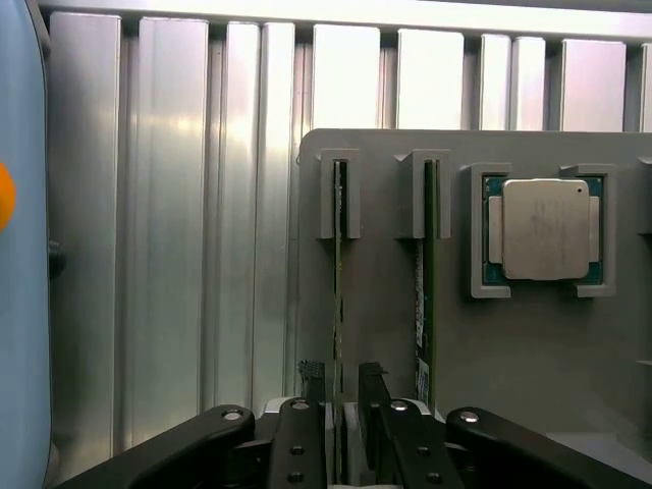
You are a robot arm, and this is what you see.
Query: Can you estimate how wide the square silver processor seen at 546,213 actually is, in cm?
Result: 3.9 cm
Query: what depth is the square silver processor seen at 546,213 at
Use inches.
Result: 6.7 in
